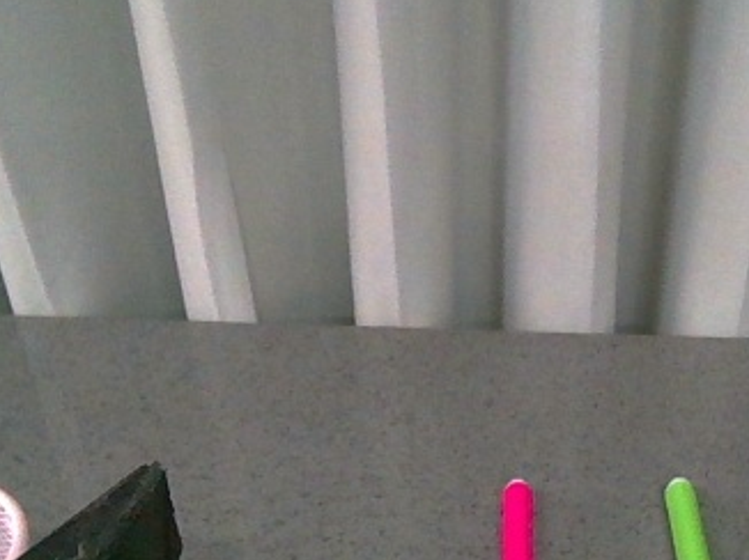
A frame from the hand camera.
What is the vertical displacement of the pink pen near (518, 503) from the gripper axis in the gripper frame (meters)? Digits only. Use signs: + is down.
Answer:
0.266
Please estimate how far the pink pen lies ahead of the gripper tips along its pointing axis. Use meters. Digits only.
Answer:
0.283
